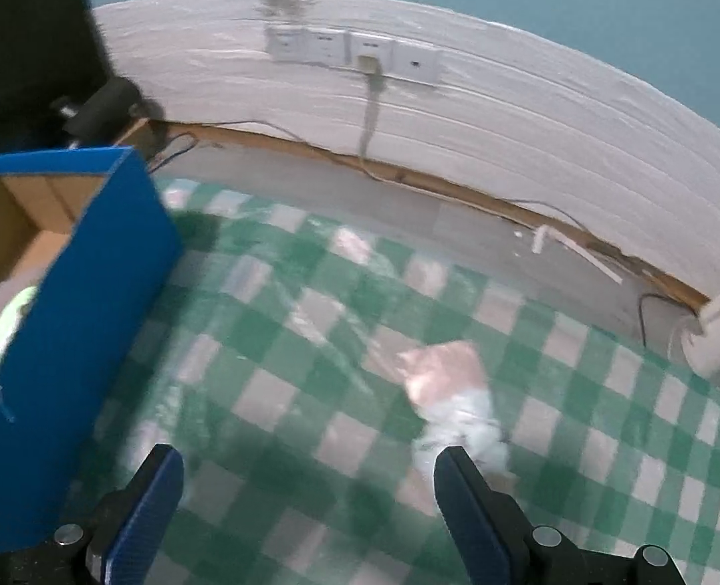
- camera range to the blue-sided cardboard box @ (86, 315): 21.9 cm
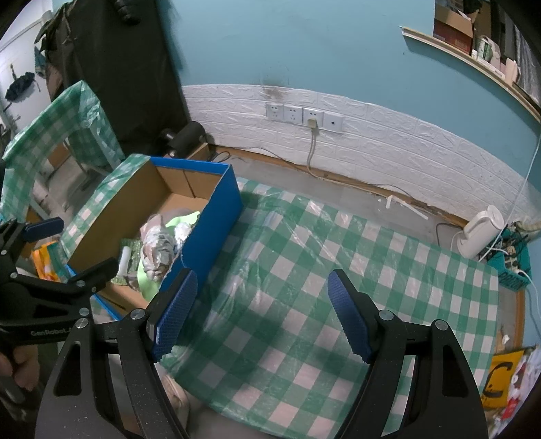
- camera range to the wall socket strip @ (302, 115): 79.8 cm
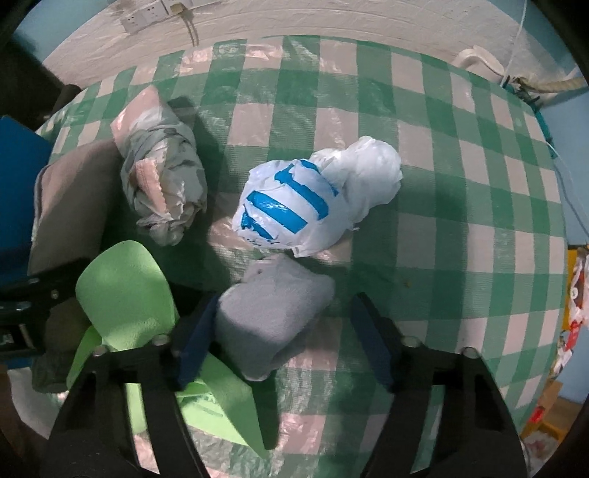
- camera range to the small grey plush roll @ (272, 313): 9.5 cm
